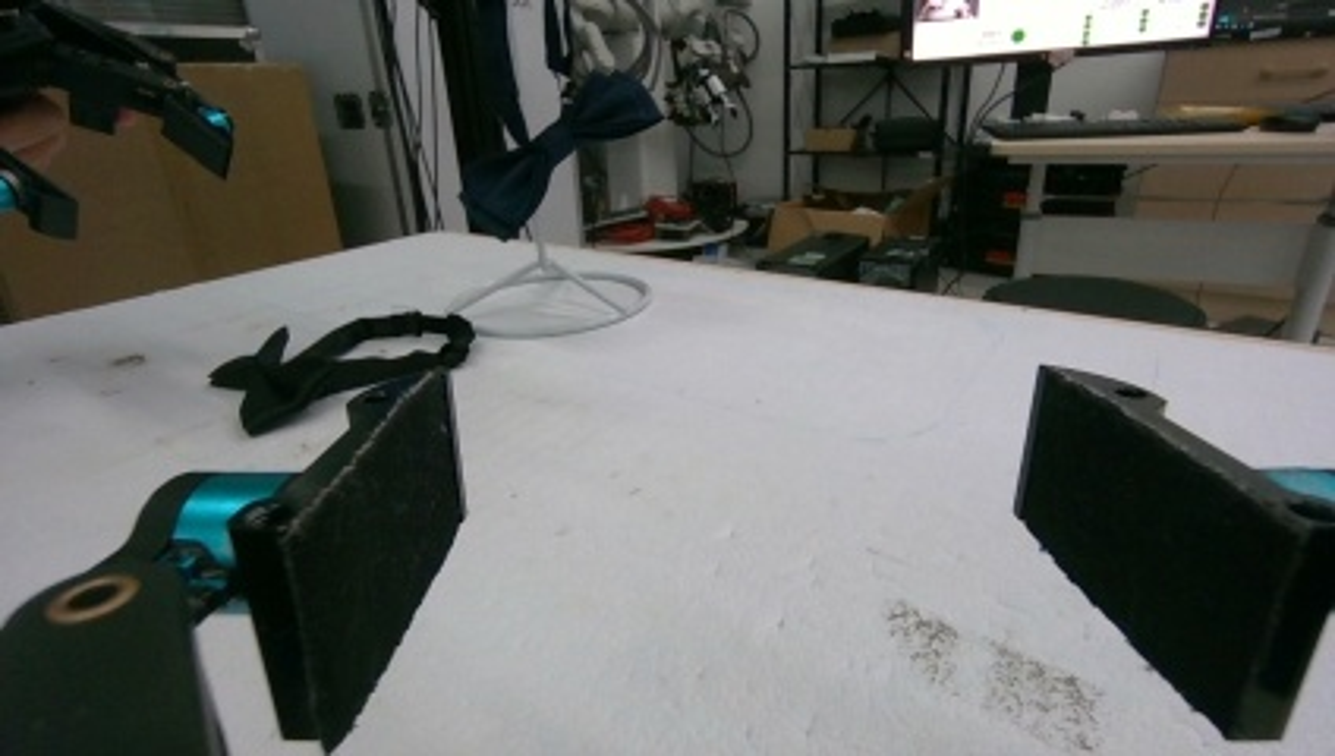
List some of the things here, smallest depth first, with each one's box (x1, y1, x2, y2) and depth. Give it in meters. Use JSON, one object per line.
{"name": "white desk", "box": [0, 236, 1335, 756], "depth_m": 0.236}
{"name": "black bow tie", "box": [211, 312, 475, 435], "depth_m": 0.325}
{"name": "white wire stand", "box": [450, 239, 652, 340], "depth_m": 0.479}
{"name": "dark green chair", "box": [982, 274, 1209, 328], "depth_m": 1.112}
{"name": "black keyboard", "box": [982, 117, 1247, 142], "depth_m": 1.392}
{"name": "white desk", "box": [992, 126, 1335, 343], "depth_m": 1.520}
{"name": "cardboard box", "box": [768, 180, 951, 252], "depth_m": 2.719}
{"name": "cardboard box", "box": [828, 32, 900, 60], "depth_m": 2.822}
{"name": "white desk", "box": [592, 217, 746, 255], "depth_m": 2.979}
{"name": "cardboard box", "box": [806, 129, 863, 151], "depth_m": 3.017}

